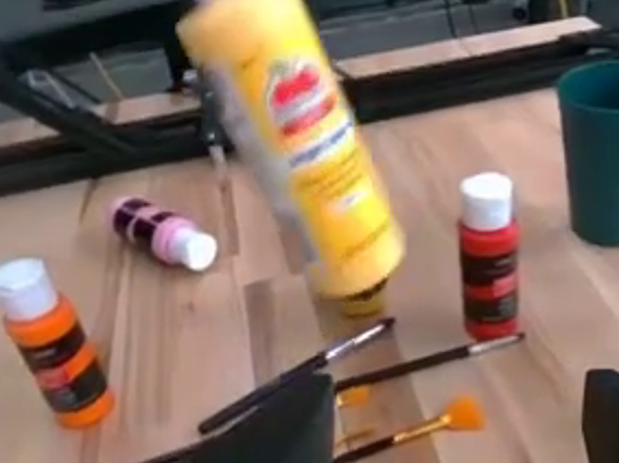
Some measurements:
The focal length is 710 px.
the red bottle at (488, 258) observed depth - 38.0 cm.
the spot at (383, 12) distance to camera - 376.0 cm.
distance the spot at (346, 204) to the red bottle at (488, 258) - 10.5 cm.
